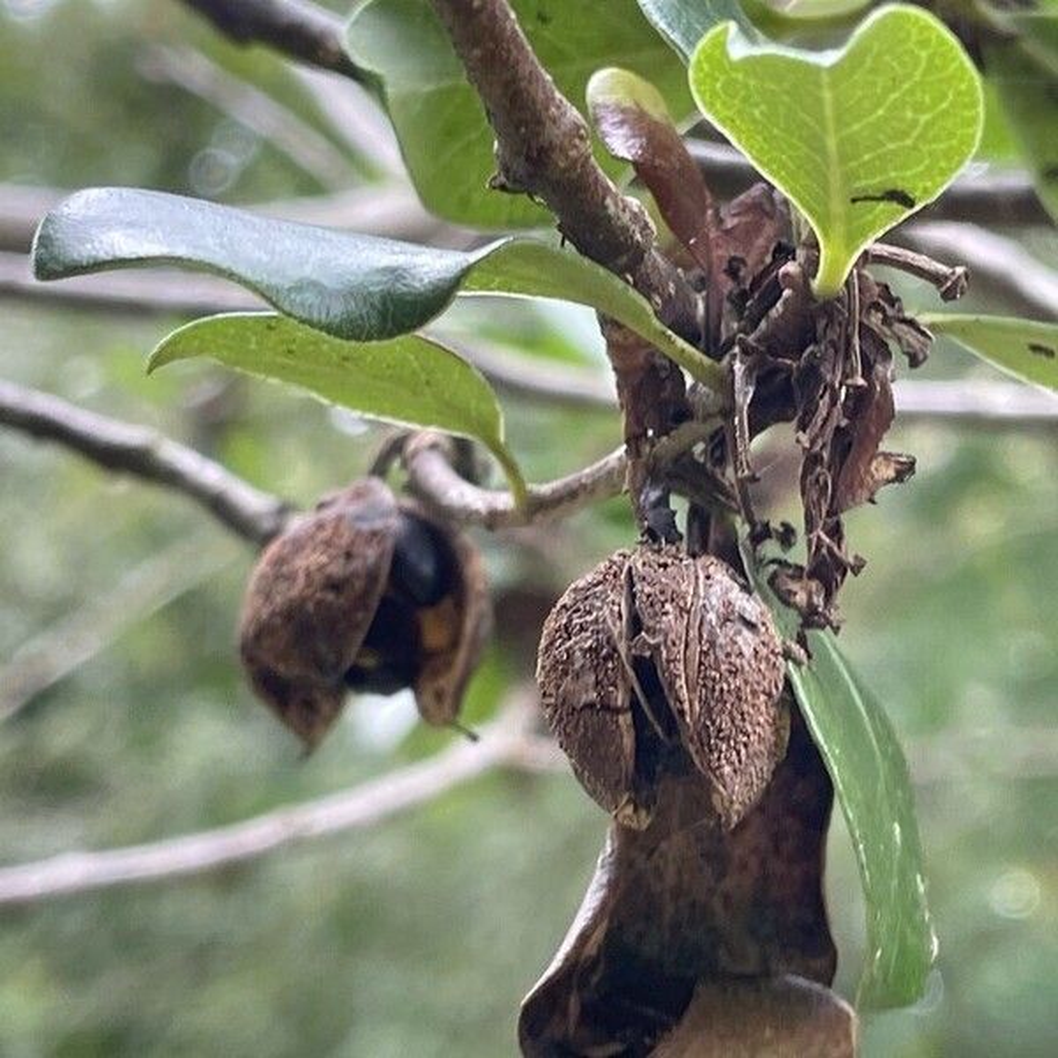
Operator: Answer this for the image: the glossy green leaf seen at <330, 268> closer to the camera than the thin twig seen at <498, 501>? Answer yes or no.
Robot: yes
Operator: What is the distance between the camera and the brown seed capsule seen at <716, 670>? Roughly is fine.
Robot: 122 mm
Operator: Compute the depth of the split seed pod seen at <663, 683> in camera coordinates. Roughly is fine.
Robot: 123 mm
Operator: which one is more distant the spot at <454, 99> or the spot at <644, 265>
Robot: the spot at <454, 99>
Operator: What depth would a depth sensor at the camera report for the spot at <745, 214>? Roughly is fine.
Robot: 137 mm
